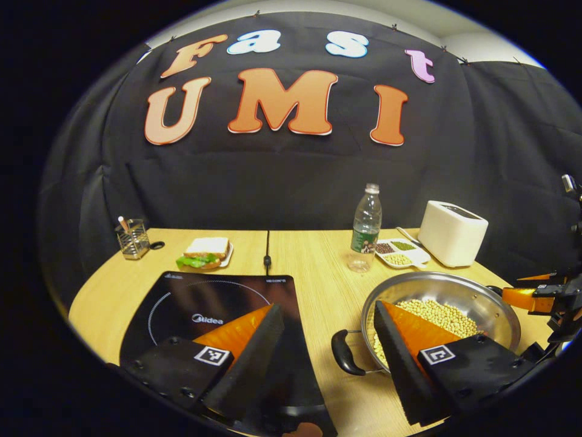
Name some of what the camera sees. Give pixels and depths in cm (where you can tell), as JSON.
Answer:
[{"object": "sandwich", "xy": [205, 252], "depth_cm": 43.0}, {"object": "induction cooktop", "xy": [209, 303], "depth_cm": 26.3}, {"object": "pot", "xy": [442, 297], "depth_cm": 23.5}, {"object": "wire holder", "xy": [133, 238]}]

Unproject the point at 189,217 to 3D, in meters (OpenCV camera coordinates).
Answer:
(-0.422, -0.005, 0.723)

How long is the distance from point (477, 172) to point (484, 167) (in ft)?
0.27

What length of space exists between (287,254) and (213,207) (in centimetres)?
39.8

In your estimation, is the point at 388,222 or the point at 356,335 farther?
the point at 388,222

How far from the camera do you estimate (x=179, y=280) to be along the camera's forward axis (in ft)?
1.03

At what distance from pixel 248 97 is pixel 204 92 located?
0.19 meters

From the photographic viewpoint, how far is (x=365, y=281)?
351 mm

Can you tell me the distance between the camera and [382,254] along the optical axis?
420mm

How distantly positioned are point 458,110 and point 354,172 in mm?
686

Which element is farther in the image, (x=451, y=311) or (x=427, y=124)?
(x=427, y=124)

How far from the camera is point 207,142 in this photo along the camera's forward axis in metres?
0.62

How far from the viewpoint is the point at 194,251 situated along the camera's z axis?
0.43 m

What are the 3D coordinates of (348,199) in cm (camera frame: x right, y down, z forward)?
(21.4, -7.9, 69.3)

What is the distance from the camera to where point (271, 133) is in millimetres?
612

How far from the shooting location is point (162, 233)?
0.61 meters

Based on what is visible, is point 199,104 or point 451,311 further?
point 199,104

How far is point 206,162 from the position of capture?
646mm
